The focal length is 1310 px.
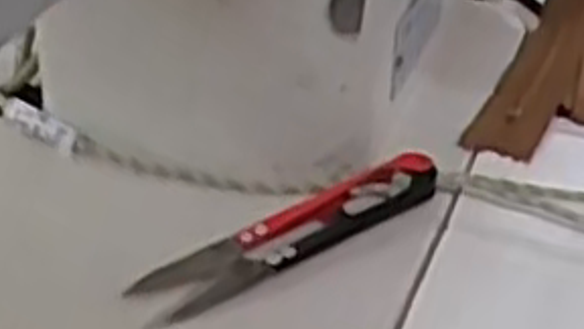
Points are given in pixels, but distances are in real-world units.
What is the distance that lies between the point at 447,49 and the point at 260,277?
12.9cm

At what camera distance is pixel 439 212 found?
41.0 cm

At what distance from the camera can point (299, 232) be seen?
396mm

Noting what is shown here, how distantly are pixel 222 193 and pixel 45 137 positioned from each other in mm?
63

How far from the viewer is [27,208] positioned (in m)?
0.41

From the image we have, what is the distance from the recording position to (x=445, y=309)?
37.9 cm

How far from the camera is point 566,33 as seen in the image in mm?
477

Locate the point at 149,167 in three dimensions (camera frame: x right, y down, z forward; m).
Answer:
(-0.046, 0.001, 0.425)

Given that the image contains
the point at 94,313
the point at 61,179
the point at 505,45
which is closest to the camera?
the point at 94,313

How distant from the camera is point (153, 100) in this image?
407 millimetres

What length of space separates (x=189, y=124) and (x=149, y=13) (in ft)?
0.13

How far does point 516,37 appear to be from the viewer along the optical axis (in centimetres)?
49.7

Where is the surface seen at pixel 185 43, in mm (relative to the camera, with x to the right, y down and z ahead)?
(-31, -36, 386)

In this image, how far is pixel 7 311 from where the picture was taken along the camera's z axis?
377 millimetres

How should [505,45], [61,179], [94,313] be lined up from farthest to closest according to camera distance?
1. [505,45]
2. [61,179]
3. [94,313]

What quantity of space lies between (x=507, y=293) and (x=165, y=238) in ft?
0.35

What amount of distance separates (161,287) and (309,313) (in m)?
0.04

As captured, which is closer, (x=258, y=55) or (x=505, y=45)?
(x=258, y=55)

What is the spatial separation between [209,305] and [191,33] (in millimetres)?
79

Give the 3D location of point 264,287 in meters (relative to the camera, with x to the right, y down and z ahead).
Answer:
(-0.008, 0.036, 0.381)

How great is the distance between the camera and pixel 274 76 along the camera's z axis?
39.4 cm

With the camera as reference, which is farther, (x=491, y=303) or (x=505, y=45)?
(x=505, y=45)

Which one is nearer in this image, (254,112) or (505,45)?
(254,112)
